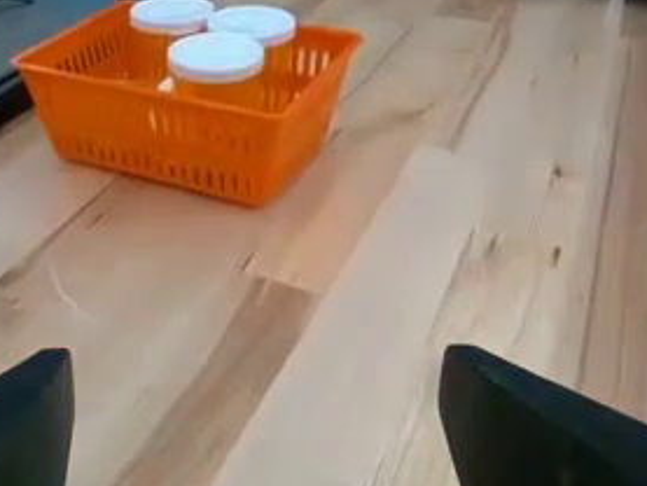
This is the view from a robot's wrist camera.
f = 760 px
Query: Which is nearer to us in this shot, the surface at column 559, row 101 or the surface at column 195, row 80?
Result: surface at column 195, row 80
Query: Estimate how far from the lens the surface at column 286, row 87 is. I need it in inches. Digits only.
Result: 16.0
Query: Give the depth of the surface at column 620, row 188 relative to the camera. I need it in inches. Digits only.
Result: 16.0
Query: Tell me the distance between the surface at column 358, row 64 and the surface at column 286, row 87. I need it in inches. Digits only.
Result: 5.0
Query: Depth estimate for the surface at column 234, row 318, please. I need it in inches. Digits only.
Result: 11.8
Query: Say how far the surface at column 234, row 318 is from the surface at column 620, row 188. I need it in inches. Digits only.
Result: 8.6
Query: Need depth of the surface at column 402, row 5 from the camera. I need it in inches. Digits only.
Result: 24.1
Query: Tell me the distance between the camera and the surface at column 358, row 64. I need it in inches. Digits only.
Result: 20.4
